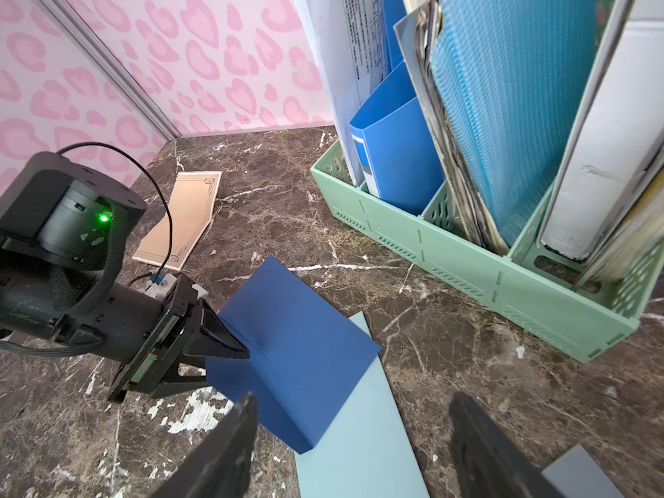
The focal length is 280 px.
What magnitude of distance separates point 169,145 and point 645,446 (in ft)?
3.094

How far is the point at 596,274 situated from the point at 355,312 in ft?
0.789

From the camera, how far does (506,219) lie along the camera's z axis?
9.49 inches

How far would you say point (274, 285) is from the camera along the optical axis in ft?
1.296

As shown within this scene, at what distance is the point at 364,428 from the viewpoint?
26.5cm

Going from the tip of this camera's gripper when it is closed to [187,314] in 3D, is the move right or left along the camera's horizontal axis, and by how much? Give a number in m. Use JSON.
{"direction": "left", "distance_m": 0.140}

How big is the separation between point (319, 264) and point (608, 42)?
325mm

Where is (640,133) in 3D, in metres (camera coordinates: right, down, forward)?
(0.198, -0.069, 0.163)

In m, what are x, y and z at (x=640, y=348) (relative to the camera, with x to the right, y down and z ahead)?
(0.267, 0.080, 0.220)

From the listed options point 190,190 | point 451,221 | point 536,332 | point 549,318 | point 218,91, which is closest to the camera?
point 549,318

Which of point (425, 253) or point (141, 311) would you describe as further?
point (425, 253)

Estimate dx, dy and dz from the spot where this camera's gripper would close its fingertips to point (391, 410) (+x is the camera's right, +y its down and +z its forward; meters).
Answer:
(0.050, 0.094, 0.168)

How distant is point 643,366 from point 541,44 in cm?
25.3

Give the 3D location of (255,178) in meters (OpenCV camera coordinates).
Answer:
(-0.143, -0.125, 0.545)

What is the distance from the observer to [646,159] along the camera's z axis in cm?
16.9

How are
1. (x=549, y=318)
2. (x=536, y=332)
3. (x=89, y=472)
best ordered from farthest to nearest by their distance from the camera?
1. (x=89, y=472)
2. (x=536, y=332)
3. (x=549, y=318)

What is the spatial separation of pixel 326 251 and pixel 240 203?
0.714ft

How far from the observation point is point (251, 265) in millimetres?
433

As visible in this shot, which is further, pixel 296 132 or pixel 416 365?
pixel 296 132

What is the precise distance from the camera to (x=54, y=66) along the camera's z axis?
0.607 meters

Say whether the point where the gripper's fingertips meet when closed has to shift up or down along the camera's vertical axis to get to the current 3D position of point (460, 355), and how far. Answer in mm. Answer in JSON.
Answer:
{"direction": "down", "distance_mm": 48}

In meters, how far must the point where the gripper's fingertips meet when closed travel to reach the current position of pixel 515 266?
0.178

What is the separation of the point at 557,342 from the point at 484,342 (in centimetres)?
6.0

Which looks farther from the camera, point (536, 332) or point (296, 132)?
point (296, 132)

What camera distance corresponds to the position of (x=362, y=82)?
25.2 centimetres

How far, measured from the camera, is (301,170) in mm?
509

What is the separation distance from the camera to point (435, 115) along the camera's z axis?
185 mm
